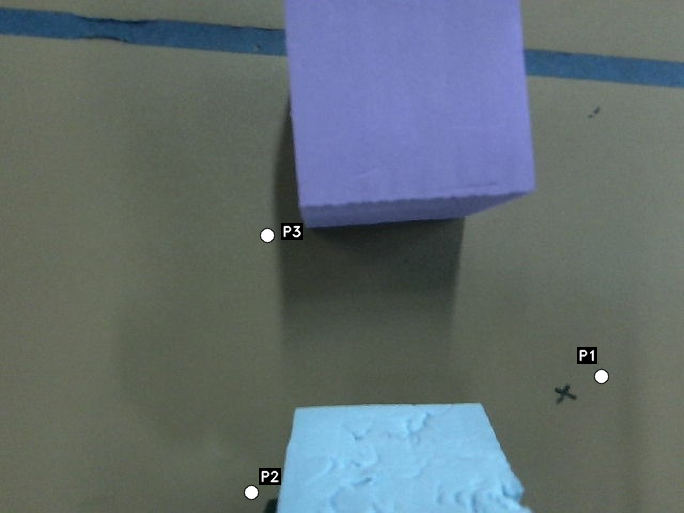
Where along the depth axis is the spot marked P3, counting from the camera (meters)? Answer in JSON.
{"result_m": 0.184}

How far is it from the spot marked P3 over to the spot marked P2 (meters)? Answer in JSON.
{"result_m": 0.095}

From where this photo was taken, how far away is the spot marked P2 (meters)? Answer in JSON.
{"result_m": 0.181}

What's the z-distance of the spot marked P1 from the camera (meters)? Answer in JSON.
{"result_m": 0.190}

